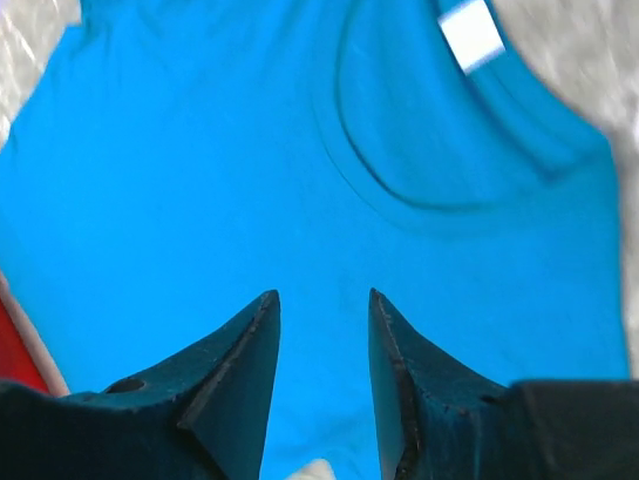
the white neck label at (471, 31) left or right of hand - right
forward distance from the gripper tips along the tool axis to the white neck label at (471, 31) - 14.8 cm
